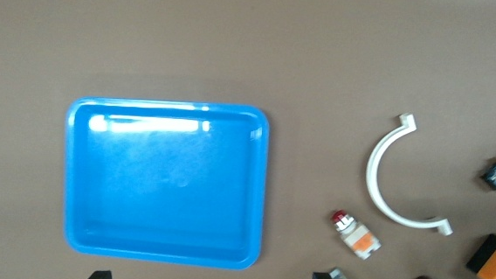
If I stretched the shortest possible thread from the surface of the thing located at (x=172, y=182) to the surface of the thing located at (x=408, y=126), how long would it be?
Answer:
15.7 cm
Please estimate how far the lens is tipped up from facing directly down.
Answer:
3°
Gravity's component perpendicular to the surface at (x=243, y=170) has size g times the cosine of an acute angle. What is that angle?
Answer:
1°
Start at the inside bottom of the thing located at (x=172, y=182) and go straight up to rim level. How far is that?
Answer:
2.8 cm
